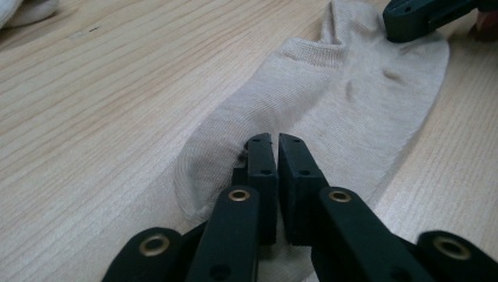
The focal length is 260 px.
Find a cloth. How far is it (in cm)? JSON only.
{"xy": [341, 91], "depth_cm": 12.1}
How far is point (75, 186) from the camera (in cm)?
10.5
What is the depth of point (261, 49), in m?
0.151
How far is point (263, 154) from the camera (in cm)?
8.4
